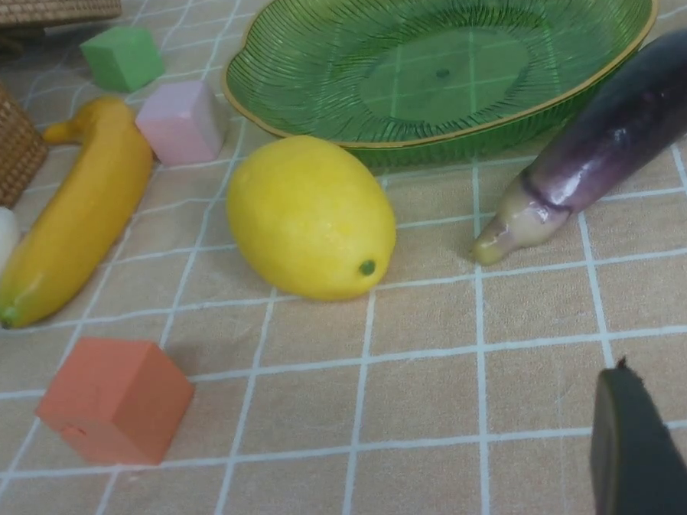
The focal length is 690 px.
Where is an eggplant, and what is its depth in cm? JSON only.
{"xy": [629, 128], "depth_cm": 29.9}
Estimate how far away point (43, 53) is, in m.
0.594
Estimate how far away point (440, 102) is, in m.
0.412
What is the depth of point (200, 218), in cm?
37.8
